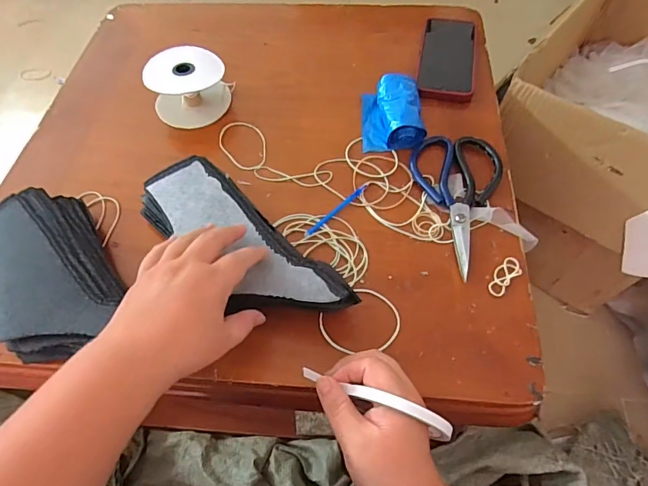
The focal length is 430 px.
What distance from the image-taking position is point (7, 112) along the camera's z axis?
128.3 centimetres

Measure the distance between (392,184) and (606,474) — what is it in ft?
1.840

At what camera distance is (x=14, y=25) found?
150.0 centimetres

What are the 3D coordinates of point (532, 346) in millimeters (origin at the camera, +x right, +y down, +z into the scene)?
(200, 99, 414)

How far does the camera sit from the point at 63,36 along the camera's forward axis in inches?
57.54

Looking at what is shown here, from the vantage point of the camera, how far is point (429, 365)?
15.98 inches

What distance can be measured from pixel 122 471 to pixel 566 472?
2.205ft

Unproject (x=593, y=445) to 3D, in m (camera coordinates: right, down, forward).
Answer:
(0.424, 0.319, 0.681)

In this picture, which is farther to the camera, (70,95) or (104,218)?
(70,95)

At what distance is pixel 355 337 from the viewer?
0.425 metres

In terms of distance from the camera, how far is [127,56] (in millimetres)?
656

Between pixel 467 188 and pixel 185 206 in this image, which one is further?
pixel 467 188

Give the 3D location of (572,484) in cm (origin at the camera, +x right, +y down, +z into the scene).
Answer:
(33.7, 32.7, 58.7)

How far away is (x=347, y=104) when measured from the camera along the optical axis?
0.588 meters

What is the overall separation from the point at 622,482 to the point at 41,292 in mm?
804

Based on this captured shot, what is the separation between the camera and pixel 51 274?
1.370ft

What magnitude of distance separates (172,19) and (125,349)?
59.3cm

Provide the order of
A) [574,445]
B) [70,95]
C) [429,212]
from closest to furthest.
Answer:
[429,212] → [70,95] → [574,445]

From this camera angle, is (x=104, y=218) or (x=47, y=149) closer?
(x=104, y=218)

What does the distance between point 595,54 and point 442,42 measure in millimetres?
378

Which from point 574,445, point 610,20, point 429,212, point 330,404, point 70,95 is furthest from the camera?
point 610,20

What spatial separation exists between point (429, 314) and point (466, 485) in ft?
1.212

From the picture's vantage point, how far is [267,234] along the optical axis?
42.1cm
